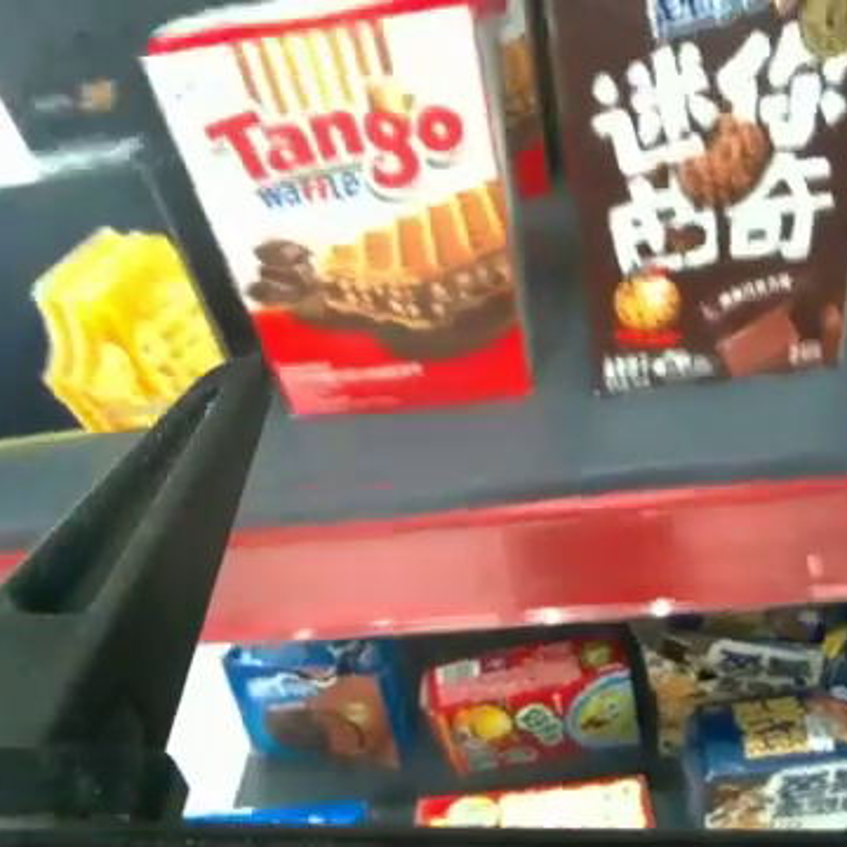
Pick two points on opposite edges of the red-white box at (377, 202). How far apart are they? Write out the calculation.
True size ~ 10.2 cm
Edges: (207, 215), (510, 192)
Size in pixels = sqrt((510 - 207)**2 + (215 - 192)**2) = 304 px
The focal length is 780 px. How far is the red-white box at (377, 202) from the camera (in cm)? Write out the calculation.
Distance from the camera = focal length * true size / size in pixels = 780 * 10.2 / 304 = 26.2 cm
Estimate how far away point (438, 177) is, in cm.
24.7
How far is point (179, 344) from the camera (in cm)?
30.3
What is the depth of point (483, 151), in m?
0.24
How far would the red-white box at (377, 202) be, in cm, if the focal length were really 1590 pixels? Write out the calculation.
Distance from the camera = focal length * true size / size in pixels = 1590 * 10.2 / 304 = 53.3 cm
